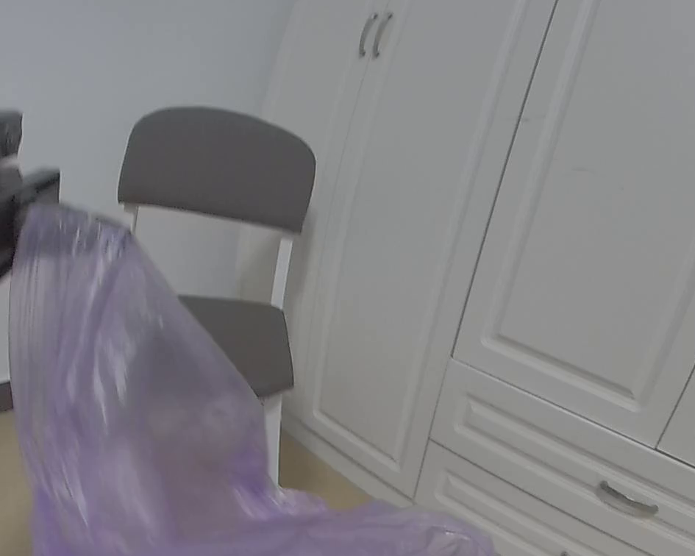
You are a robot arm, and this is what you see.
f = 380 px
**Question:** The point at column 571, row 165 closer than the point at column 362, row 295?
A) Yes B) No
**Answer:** A

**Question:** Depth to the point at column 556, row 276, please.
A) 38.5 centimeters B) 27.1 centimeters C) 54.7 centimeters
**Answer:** C

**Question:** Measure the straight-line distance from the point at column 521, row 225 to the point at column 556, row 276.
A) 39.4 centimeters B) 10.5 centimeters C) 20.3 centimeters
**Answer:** B

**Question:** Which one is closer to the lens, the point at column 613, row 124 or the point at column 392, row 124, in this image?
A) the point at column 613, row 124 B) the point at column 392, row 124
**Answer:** A

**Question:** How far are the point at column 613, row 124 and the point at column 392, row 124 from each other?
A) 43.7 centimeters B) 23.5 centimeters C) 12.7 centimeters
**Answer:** A

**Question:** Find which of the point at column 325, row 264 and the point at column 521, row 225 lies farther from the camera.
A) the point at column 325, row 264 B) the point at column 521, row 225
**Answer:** A

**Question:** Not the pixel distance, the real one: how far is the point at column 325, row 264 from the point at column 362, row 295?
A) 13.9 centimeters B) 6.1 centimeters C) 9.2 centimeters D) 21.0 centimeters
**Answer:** A

